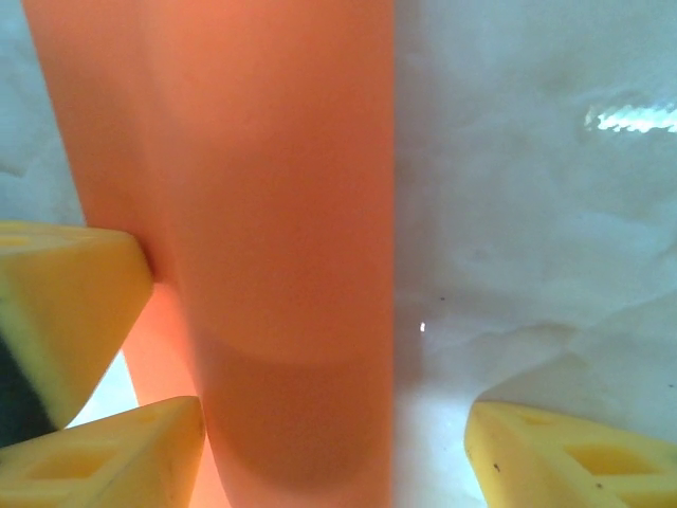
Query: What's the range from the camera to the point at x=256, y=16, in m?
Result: It's roughly 0.065 m from the lens.
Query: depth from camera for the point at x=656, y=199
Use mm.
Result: The point at x=656, y=199 sits about 65 mm away.
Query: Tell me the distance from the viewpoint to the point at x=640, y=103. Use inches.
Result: Around 2.4 in.
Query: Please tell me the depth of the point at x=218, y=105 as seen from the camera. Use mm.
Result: Somewhere near 72 mm.
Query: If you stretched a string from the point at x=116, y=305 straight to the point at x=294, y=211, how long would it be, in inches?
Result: I'd say 1.6 in.
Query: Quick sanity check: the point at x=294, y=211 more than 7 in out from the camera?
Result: no
